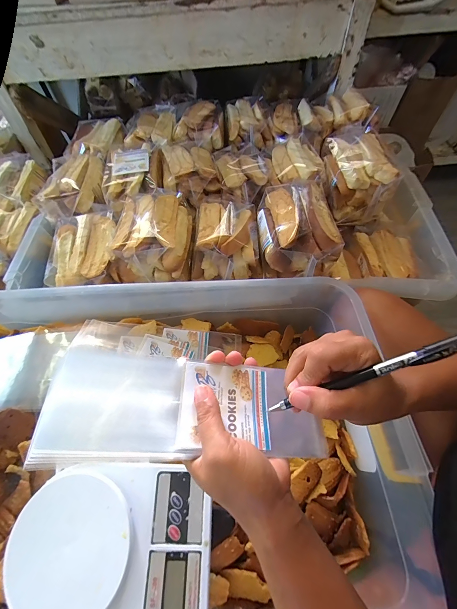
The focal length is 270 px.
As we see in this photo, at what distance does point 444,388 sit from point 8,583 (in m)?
0.487

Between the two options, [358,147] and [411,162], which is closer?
[358,147]

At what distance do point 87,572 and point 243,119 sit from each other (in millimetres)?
812

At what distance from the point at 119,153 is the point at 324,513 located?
2.425ft

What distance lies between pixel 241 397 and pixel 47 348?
1.128 ft

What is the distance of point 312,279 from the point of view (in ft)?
1.361

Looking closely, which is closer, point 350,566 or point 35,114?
point 350,566

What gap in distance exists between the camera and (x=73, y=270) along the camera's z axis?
439 millimetres

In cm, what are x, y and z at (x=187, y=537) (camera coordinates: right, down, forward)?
(-4.5, 25.9, 29.1)

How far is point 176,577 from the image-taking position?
276 mm

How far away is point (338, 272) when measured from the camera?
49.7 centimetres

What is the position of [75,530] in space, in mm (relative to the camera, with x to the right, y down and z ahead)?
(-169, 250, 289)

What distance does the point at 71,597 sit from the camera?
0.864 feet

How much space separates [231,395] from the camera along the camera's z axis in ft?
0.782

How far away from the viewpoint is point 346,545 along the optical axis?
1.278 ft

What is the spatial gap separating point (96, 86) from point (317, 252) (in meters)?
1.065

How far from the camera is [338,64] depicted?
645 millimetres

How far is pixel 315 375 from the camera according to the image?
205 millimetres

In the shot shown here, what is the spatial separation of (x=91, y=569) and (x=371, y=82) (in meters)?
1.474

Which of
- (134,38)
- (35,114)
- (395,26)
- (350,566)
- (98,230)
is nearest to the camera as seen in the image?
(350,566)

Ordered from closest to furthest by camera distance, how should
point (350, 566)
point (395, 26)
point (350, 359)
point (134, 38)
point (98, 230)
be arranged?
point (350, 359)
point (350, 566)
point (98, 230)
point (134, 38)
point (395, 26)

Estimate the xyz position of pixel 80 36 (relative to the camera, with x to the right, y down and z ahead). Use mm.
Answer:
(-320, -580, 588)

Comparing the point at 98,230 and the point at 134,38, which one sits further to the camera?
the point at 134,38
